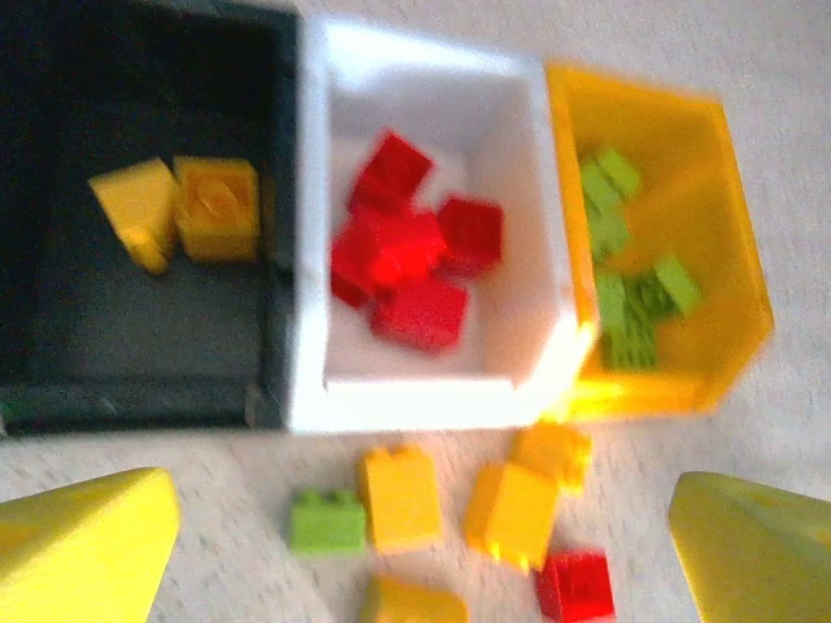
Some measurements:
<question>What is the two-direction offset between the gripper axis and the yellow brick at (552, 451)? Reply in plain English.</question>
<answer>The gripper should go 67 millimetres right and 111 millimetres down.</answer>
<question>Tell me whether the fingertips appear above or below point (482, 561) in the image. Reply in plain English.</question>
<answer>The fingertips appear above point (482, 561) in the image.</answer>
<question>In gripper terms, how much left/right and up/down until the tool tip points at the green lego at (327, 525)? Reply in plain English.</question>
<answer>Jog 40 millimetres left and 106 millimetres down.</answer>
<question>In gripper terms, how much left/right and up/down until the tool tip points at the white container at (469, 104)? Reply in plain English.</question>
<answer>Jog 23 millimetres right and 49 millimetres up.</answer>
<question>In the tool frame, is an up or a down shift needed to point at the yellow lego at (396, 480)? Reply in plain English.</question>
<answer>In the end effector's frame, pointing straight at the yellow lego at (396, 480) requires the gripper to move down.</answer>
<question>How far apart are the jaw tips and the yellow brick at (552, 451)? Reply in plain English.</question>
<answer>It's 187 millimetres.</answer>
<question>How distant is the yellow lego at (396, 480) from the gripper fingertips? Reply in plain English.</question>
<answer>The yellow lego at (396, 480) is 142 millimetres away.</answer>
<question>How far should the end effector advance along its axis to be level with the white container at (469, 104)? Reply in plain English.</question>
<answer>Approximately 224 millimetres.</answer>
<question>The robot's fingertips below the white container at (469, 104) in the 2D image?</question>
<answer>Yes.</answer>
